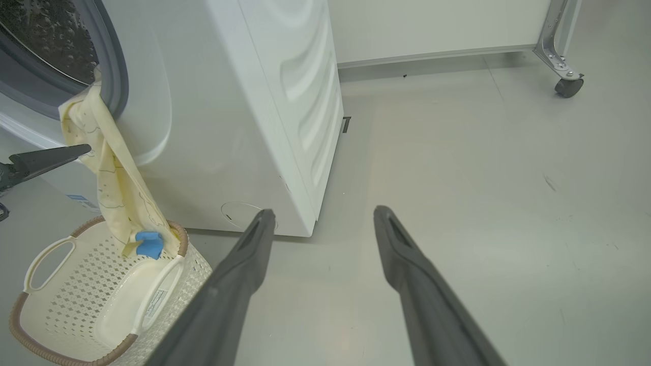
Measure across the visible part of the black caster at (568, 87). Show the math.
Actual size: about 6.7 cm
Endpoints: (555, 89), (580, 87)
Apparent size = sqrt((580 - 555)^2 + (89 - 87)^2) = 25 px
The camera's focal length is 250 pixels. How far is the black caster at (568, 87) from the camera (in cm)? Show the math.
Distance = focal length * actual size / apparent size = 250 * 6.7 / 25 = 67.0 cm
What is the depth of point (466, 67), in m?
0.87
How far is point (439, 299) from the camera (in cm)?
6.7
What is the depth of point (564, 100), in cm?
67.4
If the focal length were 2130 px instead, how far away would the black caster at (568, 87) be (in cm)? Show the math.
Distance = focal length * actual size / apparent size = 2130 * 6.7 / 25 = 570.8 cm
